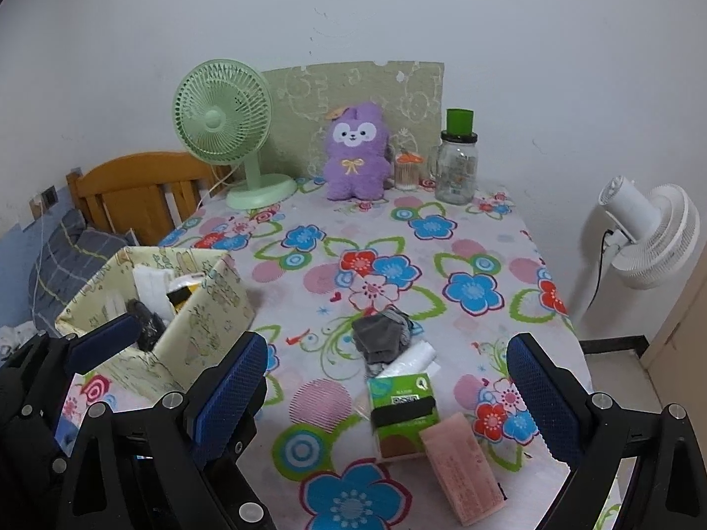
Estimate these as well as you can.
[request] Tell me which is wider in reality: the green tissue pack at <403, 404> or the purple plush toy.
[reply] purple plush toy
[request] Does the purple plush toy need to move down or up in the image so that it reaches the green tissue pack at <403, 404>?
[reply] down
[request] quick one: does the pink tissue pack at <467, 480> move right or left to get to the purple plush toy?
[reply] left
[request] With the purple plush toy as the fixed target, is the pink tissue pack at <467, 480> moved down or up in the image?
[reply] up
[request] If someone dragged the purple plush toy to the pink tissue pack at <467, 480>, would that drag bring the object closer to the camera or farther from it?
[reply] closer
